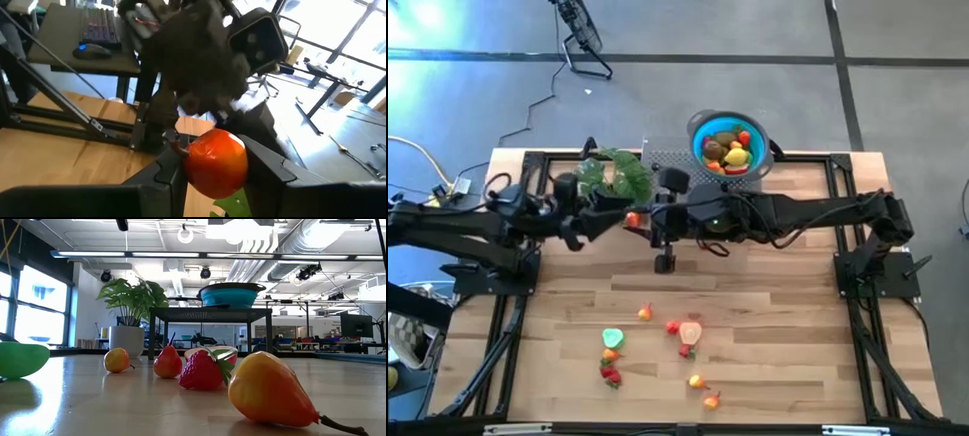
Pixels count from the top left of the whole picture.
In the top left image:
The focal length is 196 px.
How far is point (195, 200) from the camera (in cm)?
48.0
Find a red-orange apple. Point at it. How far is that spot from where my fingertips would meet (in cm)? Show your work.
Where the fingertips would meet: pixel (215, 141), depth ≈ 10.9 cm
Red-orange apple: pixel (215, 163), depth ≈ 7.5 cm
Ahead = object depth - fingertip depth = 7.5 - 10.9 = -3.4 cm
Right of the fingertips ≈ -0.3 cm
Down from the fingertips ≈ 0.2 cm
Straight-line distance = √(ahead² + right² + down²) = √((-3.4)² + (-0.3)² + 0.2²) = 3.4 cm
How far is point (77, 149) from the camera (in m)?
0.48
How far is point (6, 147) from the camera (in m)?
0.43
